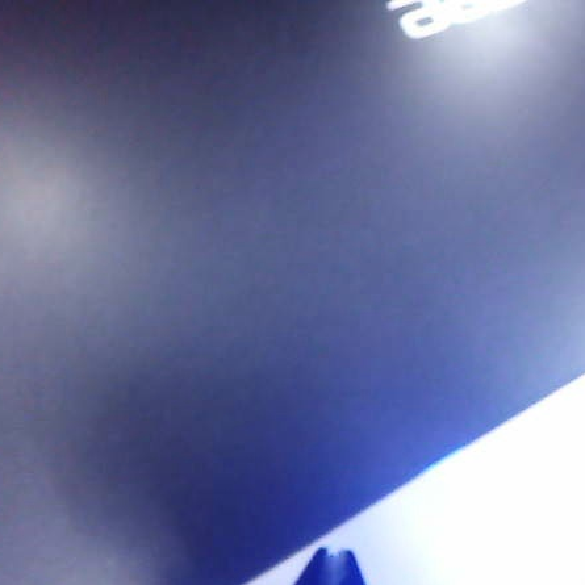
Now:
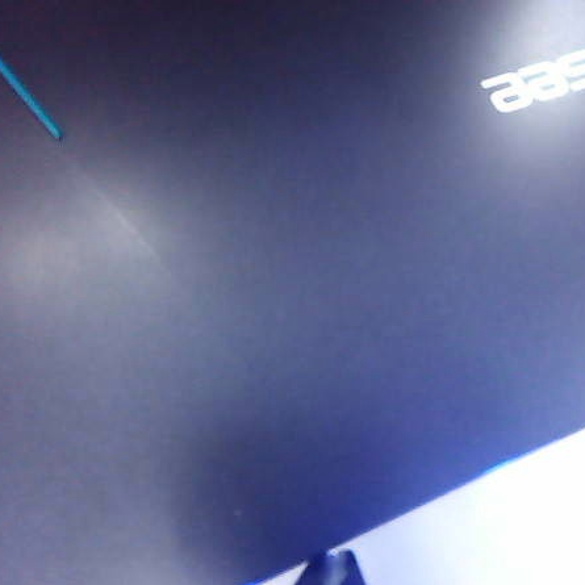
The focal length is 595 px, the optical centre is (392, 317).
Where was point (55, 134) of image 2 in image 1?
out of view
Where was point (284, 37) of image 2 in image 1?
out of view
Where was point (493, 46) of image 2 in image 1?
out of view
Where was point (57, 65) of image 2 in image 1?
out of view
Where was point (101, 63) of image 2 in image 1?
out of view
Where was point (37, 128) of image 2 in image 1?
out of view
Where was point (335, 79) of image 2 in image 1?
out of view
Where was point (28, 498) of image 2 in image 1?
out of view
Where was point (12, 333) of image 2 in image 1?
out of view
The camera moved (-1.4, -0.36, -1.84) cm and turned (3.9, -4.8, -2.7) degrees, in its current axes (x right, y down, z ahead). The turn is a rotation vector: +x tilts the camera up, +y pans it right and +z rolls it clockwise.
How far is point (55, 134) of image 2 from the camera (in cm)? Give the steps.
Match in image 1: out of view, so can't triangulate
Estimated depth ≈ 14.0 cm
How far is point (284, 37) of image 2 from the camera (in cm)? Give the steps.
Match in image 1: out of view, so can't triangulate
Estimated depth ≈ 15.9 cm
